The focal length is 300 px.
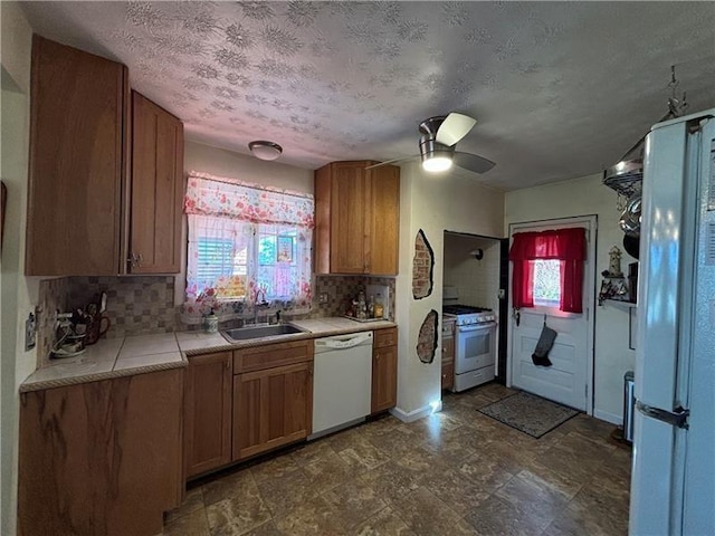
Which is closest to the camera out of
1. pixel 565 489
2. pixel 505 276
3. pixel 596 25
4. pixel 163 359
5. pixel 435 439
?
pixel 596 25

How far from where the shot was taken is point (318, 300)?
10.2 ft

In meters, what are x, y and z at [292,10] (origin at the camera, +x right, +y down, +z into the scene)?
(-0.25, -0.97, 1.12)

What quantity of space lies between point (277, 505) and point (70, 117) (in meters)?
2.36

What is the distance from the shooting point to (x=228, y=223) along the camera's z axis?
2547 mm

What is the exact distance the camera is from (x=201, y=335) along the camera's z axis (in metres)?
2.30

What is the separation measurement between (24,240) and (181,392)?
1012 mm

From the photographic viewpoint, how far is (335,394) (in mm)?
2533

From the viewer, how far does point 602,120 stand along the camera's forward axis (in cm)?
190

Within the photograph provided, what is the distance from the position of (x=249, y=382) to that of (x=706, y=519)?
2.20 m

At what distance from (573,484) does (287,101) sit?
10.3 ft

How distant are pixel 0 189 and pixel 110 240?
40cm

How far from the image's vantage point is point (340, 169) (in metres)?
2.79

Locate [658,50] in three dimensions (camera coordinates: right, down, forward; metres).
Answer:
(1.29, -0.93, 1.28)

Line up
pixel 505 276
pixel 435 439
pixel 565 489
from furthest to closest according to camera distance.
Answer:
1. pixel 505 276
2. pixel 435 439
3. pixel 565 489

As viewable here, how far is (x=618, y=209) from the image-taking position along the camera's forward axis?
275 cm

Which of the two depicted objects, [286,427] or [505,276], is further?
[505,276]

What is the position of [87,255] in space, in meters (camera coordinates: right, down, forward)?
(-1.32, -0.06, 1.45)

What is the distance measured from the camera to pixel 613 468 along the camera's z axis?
2205mm

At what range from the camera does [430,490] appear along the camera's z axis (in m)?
1.96

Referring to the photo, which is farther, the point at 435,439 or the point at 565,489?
the point at 435,439

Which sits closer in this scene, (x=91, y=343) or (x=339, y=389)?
(x=91, y=343)

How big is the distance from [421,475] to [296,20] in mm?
2701
